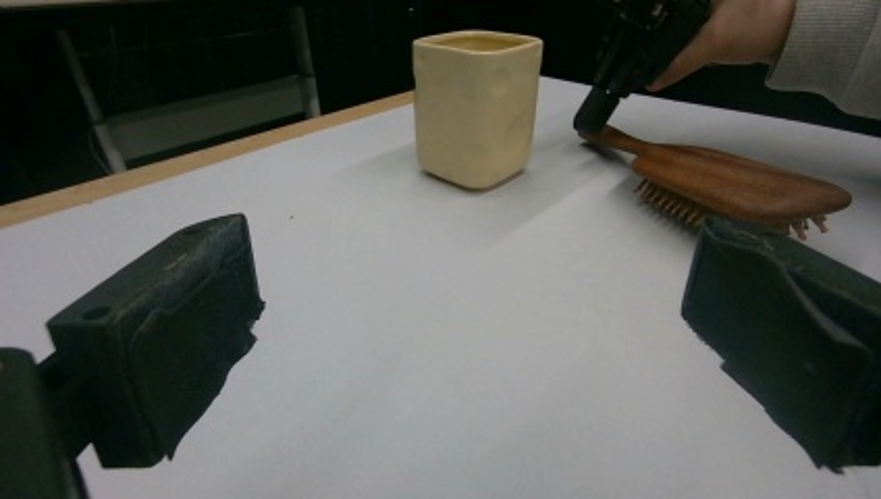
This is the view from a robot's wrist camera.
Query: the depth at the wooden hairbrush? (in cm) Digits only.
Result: 30.5
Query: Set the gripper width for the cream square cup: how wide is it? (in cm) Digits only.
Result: 9.8
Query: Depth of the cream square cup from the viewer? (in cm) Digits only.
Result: 31.5
